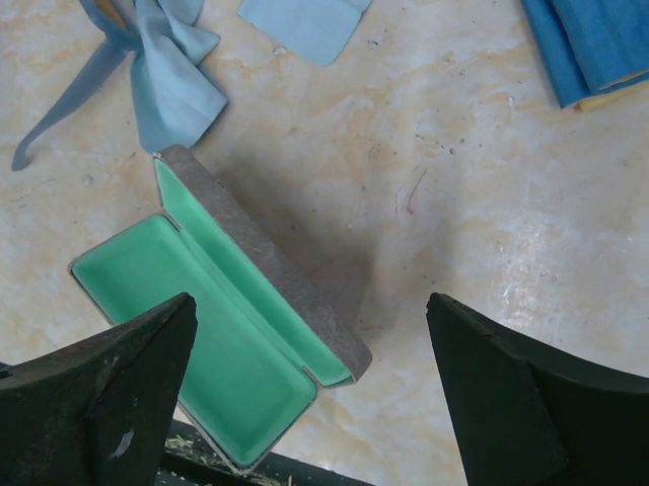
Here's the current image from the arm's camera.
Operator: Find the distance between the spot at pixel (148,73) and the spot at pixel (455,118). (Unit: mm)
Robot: About 199 mm.
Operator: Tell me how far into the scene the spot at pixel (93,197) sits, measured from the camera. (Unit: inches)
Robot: Looks like 11.5 in.
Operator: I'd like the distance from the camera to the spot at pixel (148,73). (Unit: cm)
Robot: Its depth is about 26.1 cm.
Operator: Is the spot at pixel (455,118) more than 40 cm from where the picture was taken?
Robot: nope
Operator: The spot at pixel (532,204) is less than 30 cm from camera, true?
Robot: yep
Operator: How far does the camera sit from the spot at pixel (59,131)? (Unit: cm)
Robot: Its depth is about 29.4 cm.
